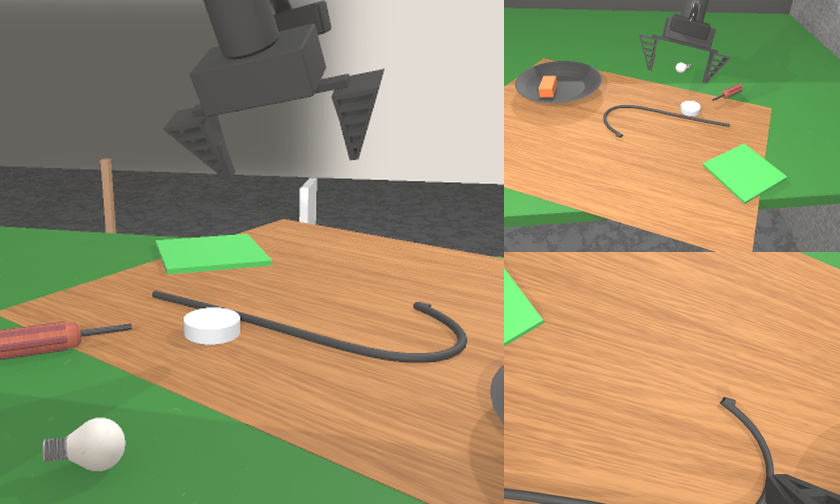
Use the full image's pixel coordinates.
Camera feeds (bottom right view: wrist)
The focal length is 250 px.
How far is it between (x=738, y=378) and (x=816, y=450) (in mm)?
106

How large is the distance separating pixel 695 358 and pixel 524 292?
0.160 metres

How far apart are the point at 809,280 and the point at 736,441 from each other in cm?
19.8

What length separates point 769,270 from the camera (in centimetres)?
27.4

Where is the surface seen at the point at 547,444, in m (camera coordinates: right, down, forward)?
(-0.098, 0.052, 0.189)

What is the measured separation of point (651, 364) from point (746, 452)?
0.119 meters

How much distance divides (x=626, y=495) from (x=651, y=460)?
0.034m

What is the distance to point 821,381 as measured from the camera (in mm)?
271

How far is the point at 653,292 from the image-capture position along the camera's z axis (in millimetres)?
234

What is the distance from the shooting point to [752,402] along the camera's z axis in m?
0.245

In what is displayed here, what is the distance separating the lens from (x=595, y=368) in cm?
20.8

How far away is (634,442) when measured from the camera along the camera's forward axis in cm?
20.8

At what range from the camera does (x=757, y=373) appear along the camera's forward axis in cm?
25.1

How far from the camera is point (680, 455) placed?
217 millimetres

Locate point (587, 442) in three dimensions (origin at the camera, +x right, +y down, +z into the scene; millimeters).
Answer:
(-68, 53, 198)

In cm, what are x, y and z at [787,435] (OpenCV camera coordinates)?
(11.1, 5.6, 25.0)

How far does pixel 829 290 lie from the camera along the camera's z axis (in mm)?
293
